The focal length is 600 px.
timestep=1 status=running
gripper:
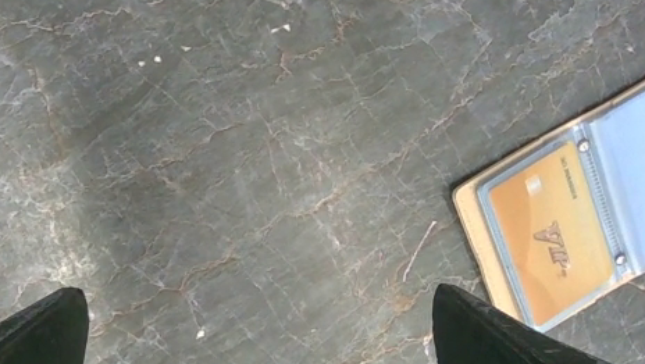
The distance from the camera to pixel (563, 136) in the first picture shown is 0.33 m.
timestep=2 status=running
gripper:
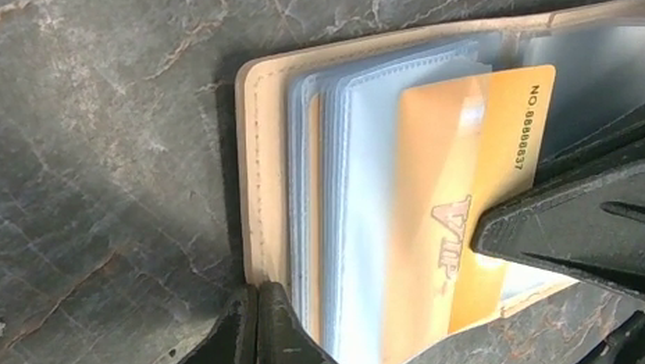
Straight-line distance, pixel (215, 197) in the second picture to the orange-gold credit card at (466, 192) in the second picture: 0.07 m.
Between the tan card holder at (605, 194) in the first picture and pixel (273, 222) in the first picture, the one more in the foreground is pixel (273, 222) in the first picture.
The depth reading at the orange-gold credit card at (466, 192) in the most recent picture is 0.17 m.
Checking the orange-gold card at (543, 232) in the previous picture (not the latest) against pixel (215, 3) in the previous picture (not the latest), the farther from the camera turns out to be the orange-gold card at (543, 232) in the previous picture (not the latest).
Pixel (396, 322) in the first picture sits 0.32 m from the camera.
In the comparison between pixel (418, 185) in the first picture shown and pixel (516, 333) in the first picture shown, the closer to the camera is pixel (516, 333) in the first picture shown.
